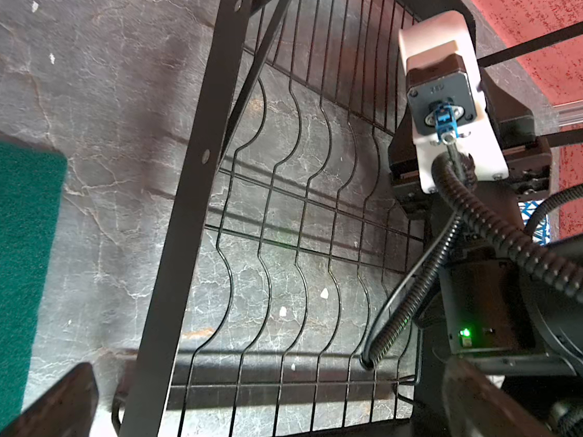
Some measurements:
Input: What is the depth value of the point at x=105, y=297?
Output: Its depth is about 0.212 meters.
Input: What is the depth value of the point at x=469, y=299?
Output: Its depth is about 0.227 meters.
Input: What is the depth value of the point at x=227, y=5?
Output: Its depth is about 0.221 meters.
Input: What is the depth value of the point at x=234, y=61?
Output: Its depth is about 0.192 meters.
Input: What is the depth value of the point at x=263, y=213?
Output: Its depth is about 0.285 meters.
